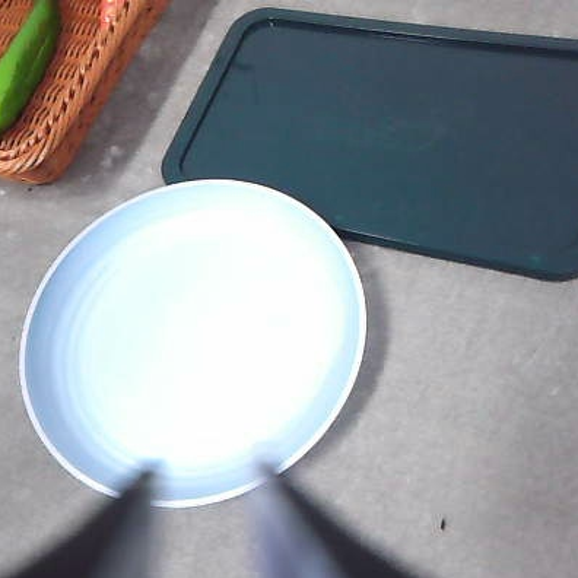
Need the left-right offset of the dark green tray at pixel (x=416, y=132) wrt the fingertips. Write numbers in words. Thirteen centimetres right
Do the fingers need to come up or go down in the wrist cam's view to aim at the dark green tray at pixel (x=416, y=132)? Up
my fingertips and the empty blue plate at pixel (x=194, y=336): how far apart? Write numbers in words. Twenty-seven centimetres
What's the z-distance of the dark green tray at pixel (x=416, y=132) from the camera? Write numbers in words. Forty-one centimetres
